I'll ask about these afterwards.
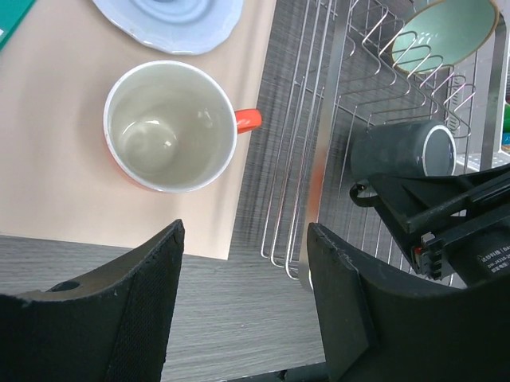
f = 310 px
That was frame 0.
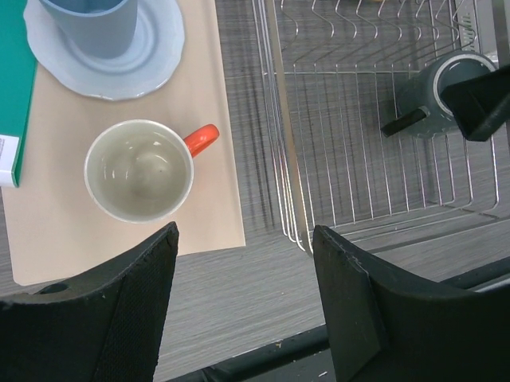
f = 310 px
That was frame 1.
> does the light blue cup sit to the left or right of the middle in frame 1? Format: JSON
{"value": "left"}
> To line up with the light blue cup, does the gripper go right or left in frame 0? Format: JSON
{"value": "right"}
